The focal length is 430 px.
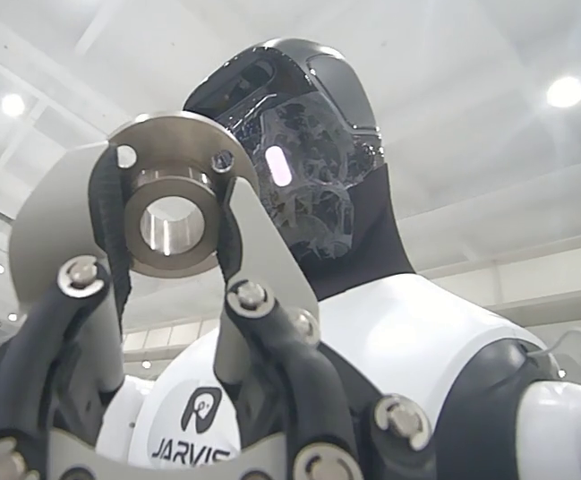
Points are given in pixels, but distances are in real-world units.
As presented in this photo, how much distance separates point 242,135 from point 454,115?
4294mm

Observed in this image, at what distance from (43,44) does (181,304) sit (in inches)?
176.23

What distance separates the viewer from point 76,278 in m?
0.081

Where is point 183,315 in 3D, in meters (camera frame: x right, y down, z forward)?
(-1.701, 1.257, 7.001)

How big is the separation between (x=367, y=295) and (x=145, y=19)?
12.870ft

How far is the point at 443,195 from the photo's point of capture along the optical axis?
5.190 metres

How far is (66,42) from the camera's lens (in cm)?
362.3

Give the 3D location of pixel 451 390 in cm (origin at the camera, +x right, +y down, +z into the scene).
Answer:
(8.3, 7.9, 26.4)

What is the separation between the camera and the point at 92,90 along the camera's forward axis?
160.51 inches

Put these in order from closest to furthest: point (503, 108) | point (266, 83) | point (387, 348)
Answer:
point (387, 348), point (266, 83), point (503, 108)

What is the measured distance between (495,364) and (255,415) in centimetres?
22.7

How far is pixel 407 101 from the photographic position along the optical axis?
421.1 centimetres

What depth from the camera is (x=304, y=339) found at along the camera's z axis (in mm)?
91

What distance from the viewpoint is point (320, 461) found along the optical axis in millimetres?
69

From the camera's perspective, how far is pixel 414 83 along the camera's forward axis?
4049mm

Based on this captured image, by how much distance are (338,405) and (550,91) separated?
15.104ft

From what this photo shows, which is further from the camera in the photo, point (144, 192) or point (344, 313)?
point (344, 313)

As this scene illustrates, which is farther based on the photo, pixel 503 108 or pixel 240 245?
pixel 503 108

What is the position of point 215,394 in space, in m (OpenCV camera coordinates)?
(-0.049, 0.102, 0.290)

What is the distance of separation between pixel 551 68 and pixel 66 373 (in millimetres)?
4492

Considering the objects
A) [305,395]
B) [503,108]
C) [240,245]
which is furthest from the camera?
[503,108]

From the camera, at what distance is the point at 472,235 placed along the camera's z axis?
547.2cm

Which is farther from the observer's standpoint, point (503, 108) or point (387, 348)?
point (503, 108)
